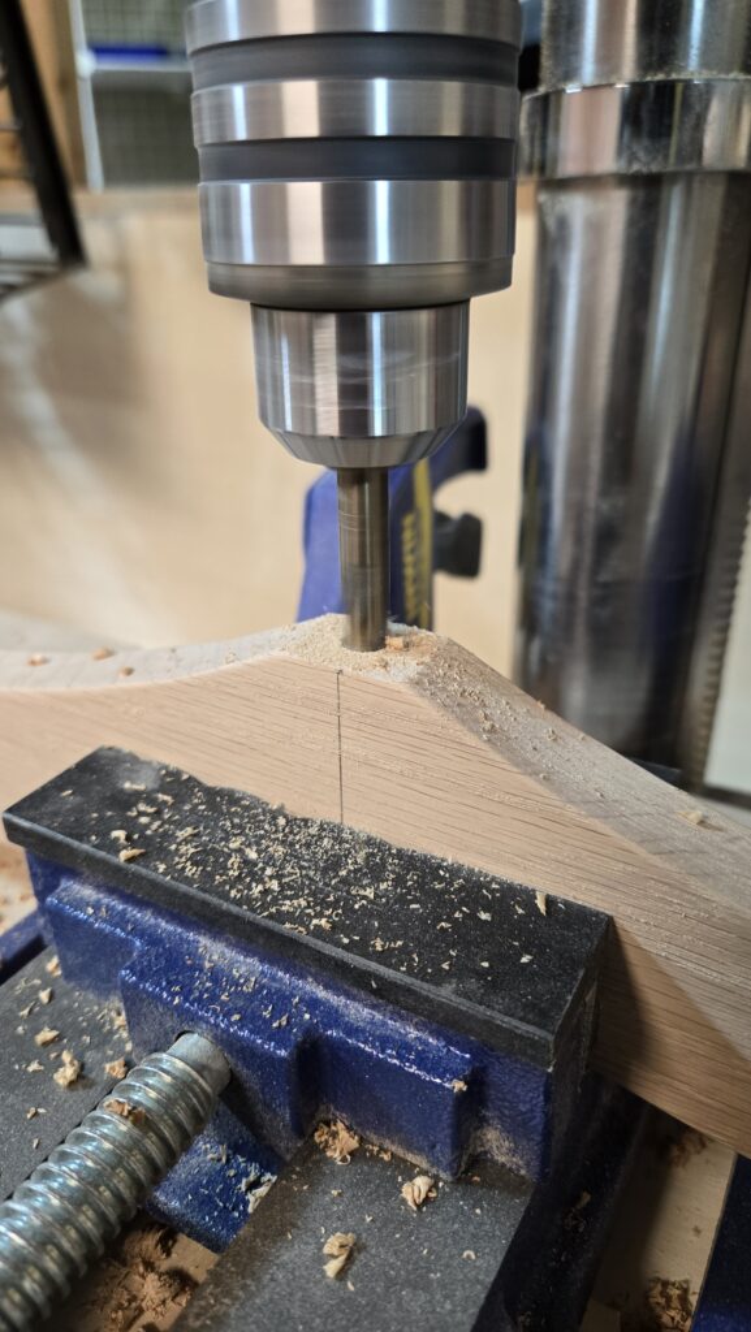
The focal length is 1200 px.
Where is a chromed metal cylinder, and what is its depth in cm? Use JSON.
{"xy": [361, 383], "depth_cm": 18.0}
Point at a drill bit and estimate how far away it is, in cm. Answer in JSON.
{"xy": [365, 556], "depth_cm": 20.5}
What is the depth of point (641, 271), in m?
0.24
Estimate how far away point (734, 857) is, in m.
0.20
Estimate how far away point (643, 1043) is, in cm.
21.1
